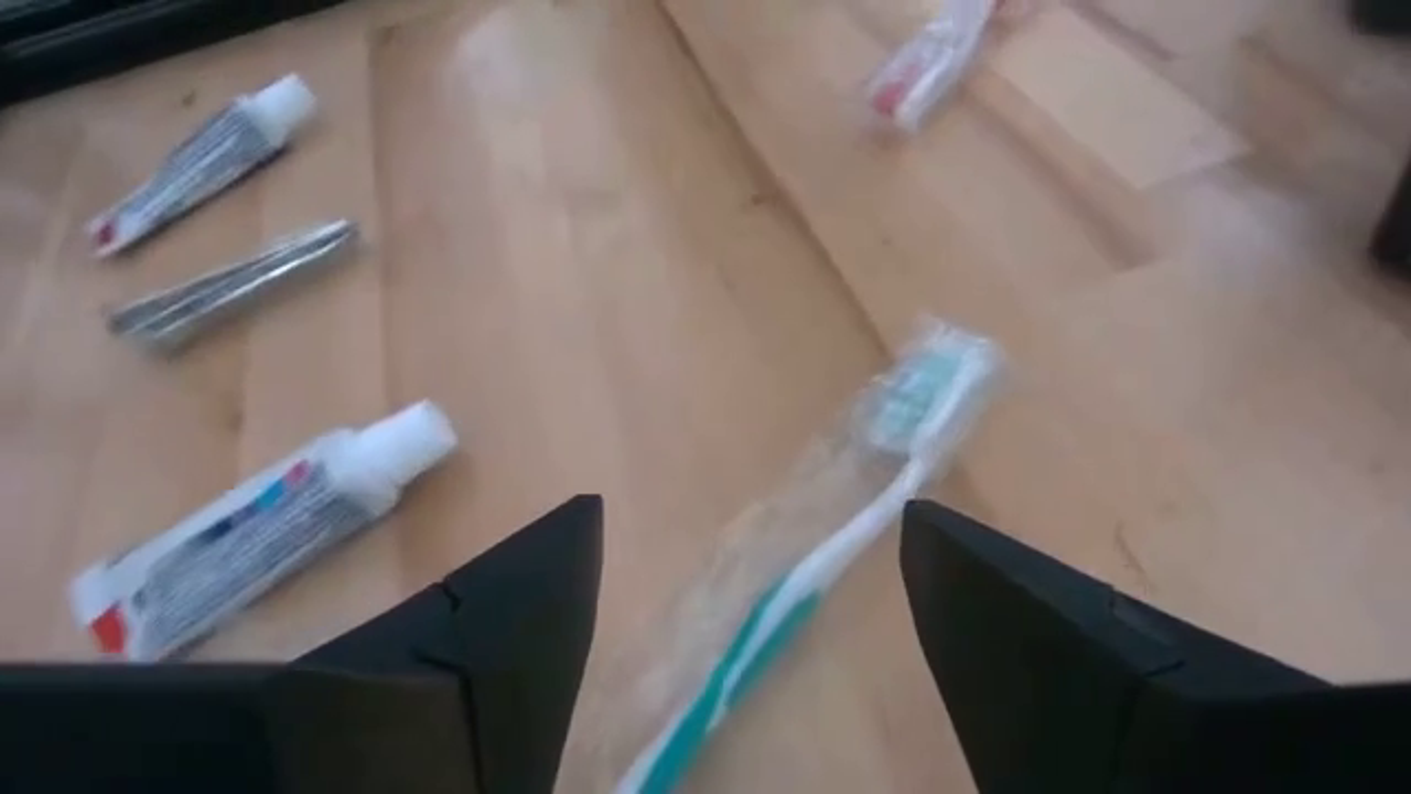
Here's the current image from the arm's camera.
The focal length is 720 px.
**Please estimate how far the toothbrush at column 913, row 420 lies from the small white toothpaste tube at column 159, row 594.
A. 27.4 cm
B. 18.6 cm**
B

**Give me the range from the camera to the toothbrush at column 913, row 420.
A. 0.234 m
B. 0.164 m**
B

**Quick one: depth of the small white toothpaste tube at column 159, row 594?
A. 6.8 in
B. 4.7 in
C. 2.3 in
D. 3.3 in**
A

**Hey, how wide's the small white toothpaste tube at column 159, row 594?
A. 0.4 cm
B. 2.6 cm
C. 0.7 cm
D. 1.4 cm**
B

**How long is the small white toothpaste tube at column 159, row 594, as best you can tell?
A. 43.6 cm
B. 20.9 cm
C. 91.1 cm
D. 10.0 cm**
D

